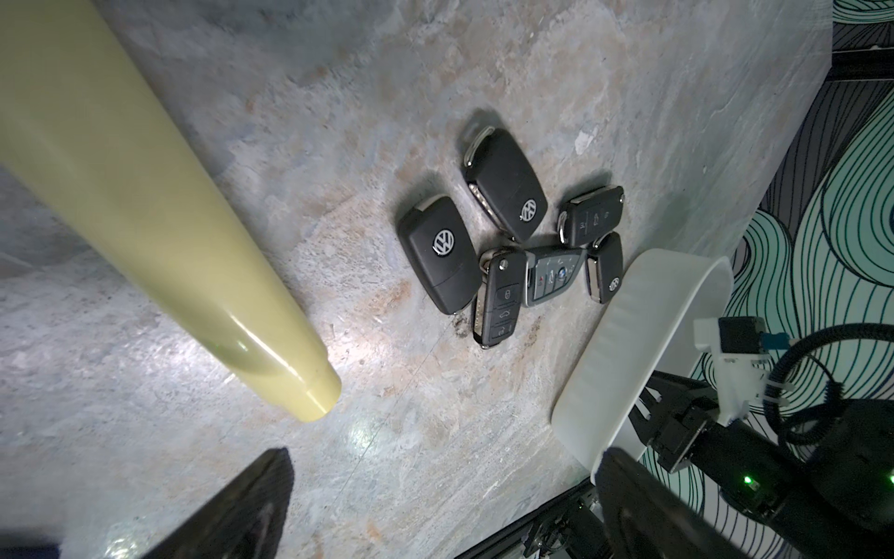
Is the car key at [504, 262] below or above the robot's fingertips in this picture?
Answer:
above
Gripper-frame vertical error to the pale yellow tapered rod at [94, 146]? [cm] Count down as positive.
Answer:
-8.2
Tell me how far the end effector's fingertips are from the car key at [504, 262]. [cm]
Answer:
11.9
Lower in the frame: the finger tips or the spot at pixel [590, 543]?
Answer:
the spot at pixel [590, 543]
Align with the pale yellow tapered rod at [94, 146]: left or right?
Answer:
left
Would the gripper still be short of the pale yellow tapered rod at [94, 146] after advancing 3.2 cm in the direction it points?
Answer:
no
